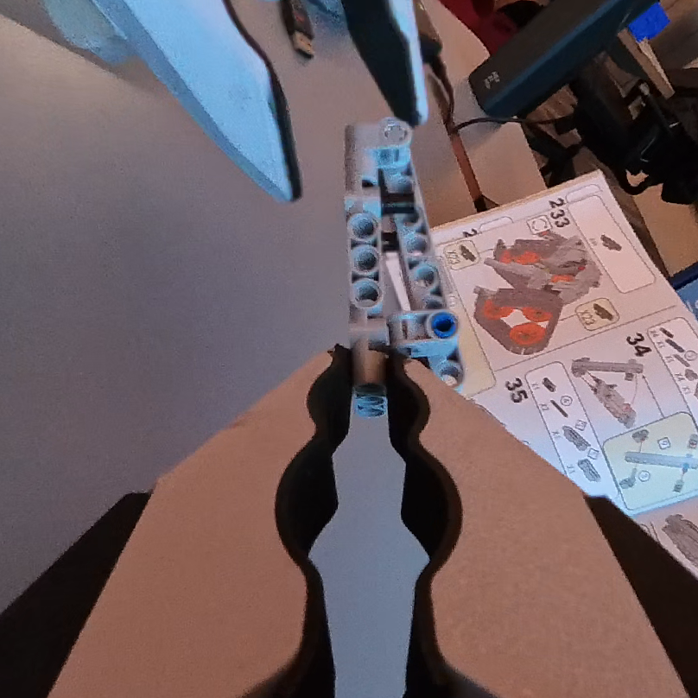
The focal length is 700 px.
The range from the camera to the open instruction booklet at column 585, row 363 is 31.9 centimetres.
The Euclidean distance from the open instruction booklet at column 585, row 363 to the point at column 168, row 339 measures 18.8 centimetres.
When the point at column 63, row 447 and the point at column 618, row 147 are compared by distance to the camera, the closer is the point at column 63, row 447.
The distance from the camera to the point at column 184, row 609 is 7.7 centimetres.
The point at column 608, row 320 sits 32.8 centimetres from the camera.
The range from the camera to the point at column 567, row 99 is 429.6 centimetres.
